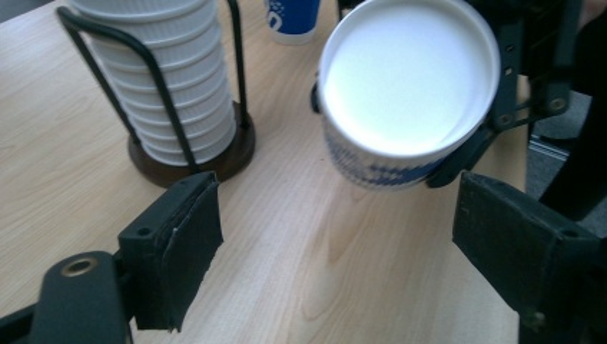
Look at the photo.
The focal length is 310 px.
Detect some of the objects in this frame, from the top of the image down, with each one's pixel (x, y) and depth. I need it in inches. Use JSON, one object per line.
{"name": "stack of white cups", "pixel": [183, 36], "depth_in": 6.8}
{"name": "black wire cup holder", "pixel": [238, 155], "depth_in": 10.3}

